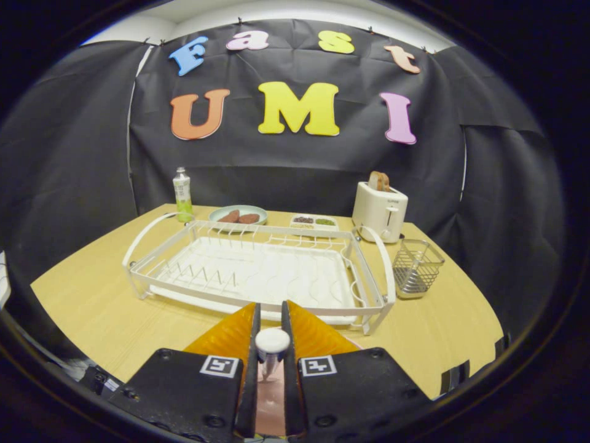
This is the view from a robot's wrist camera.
Prompt: Is the surface at (437, 202) nearer the camera than the surface at (362, 334), or is it the reverse?
a) the surface at (362, 334)
b) the surface at (437, 202)
Response: a) the surface at (362, 334)

Prompt: Is the surface at (249, 254) nearer the camera than the surface at (125, 134), or is it the reverse?
a) the surface at (249, 254)
b) the surface at (125, 134)
Response: a) the surface at (249, 254)

Prompt: Work out how far the surface at (437, 202) is from the surface at (198, 114).
a) 1.278 m
b) 2.786 m
c) 6.076 m
d) 0.586 m
Response: a) 1.278 m

Prompt: Tell me how far into the scene the surface at (362, 125) sits, measured from the camera.
a) 0.737 m
b) 1.465 m
Response: a) 0.737 m

Prompt: What depth does the camera see the surface at (224, 189) at?
a) 1.221 m
b) 0.835 m
c) 0.570 m
d) 0.390 m
Response: b) 0.835 m

Prompt: Find the depth of the surface at (198, 114).
a) 0.177 m
b) 0.714 m
c) 0.282 m
d) 0.449 m
Response: b) 0.714 m

Prompt: Now find how far the surface at (362, 125) is from the surface at (249, 254).
a) 1.991 m
b) 1.231 m
c) 0.761 m
Response: c) 0.761 m

